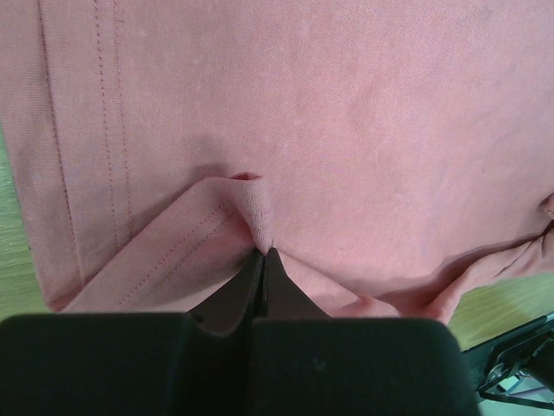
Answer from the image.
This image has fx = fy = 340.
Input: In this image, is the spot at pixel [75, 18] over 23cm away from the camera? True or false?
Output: false
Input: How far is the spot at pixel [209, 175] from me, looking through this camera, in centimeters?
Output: The depth is 14.6cm.
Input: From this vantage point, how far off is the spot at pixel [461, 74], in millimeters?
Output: 182mm, roughly.
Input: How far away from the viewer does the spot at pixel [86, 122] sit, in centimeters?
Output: Roughly 11.6cm from the viewpoint.
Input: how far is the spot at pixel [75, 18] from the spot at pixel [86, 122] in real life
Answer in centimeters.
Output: Close to 3.2cm.
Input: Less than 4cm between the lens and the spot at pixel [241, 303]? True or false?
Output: false
